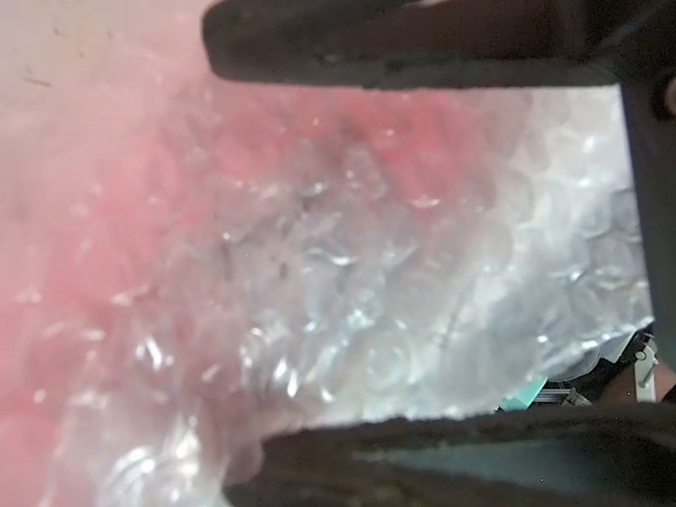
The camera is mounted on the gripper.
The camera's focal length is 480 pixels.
Looking at this photo, would you say point <253, 3> is nearer to the camera than point <667, 103>? (Y/N)
Y
Looking at this photo, would you say point <214, 53> is nearer to the camera than point <655, 90>? (Y/N)
Y
For this image, determine the depth of point <22, 42>. (Unit: millimeters)
Along the camera's viewing axis, point <22, 42> is 68 millimeters out.
what depth is point <36, 49> at
(Unit: millimeters)
Along the camera's viewing axis, point <36, 49> is 71 millimeters out.
camera to point <210, 486> distance pls
(Unit: millimeters)
The estimated depth of point <210, 486> from the camera is 76 millimeters.
